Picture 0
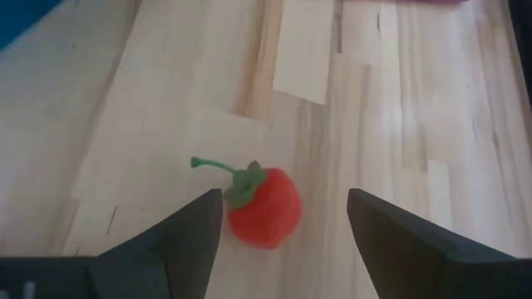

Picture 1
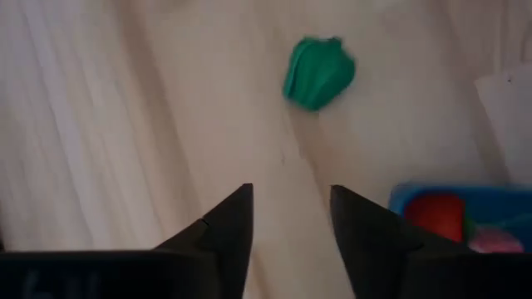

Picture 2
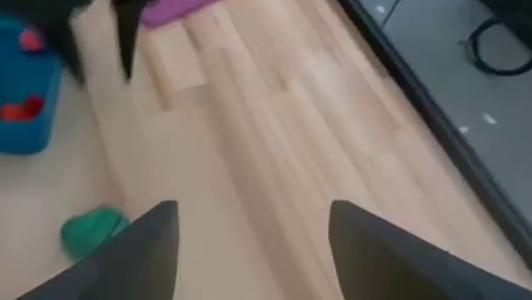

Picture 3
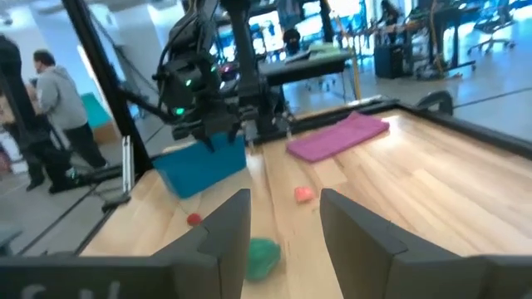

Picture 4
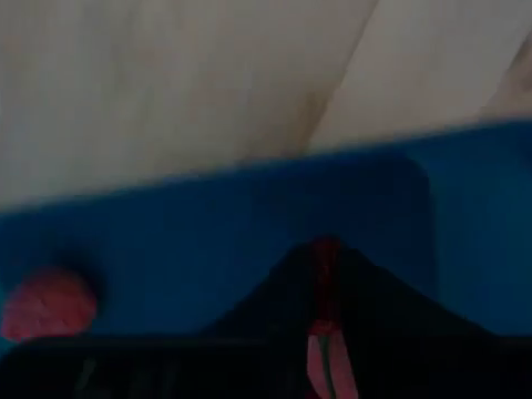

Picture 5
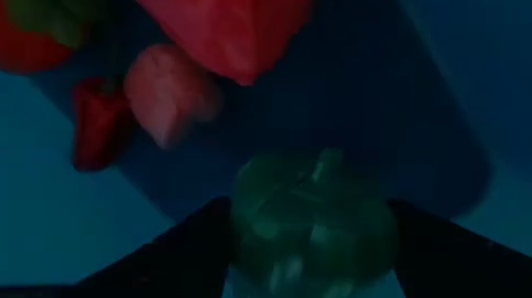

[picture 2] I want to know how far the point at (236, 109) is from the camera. 48.6cm
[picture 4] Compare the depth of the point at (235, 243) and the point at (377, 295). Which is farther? The point at (235, 243)
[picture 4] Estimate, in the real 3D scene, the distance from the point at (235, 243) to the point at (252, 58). 6.3cm
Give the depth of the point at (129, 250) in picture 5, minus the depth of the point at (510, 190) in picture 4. 2.1cm
